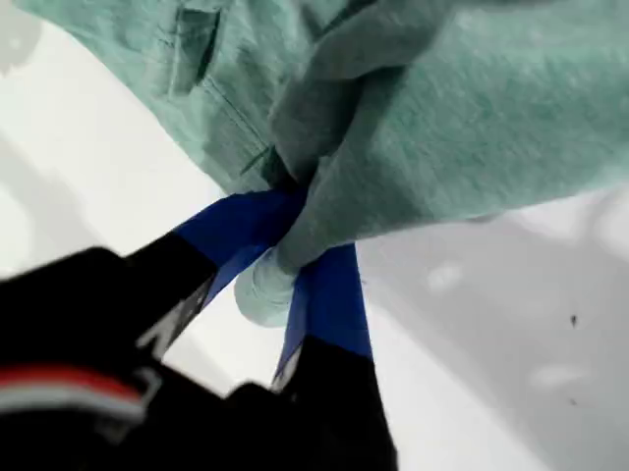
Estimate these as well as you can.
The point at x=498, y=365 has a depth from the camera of 13.2 cm.
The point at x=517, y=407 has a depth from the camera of 14.0 cm.
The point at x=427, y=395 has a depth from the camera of 15.2 cm.
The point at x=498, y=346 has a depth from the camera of 12.8 cm.
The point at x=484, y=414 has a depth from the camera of 14.7 cm.
